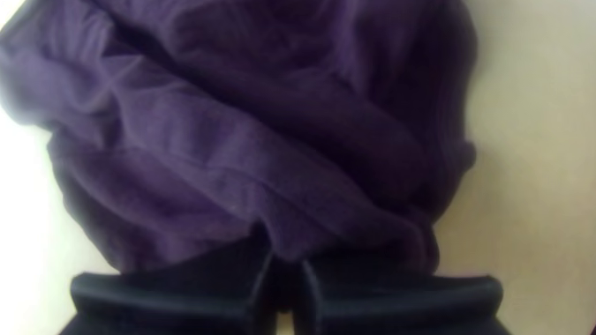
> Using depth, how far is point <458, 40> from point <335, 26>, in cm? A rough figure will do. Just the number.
7
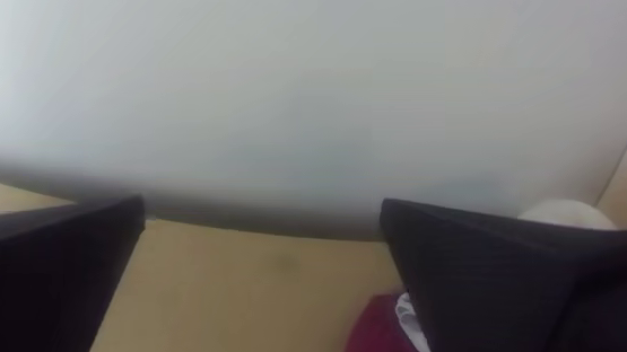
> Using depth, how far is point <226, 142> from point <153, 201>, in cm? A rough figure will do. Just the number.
18
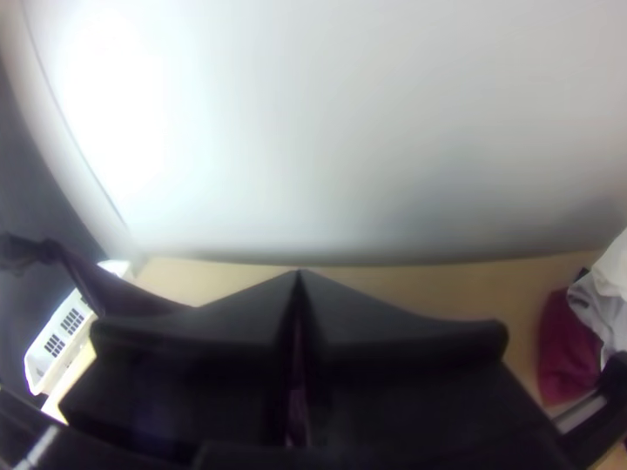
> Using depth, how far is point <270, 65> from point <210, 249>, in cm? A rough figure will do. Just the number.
63
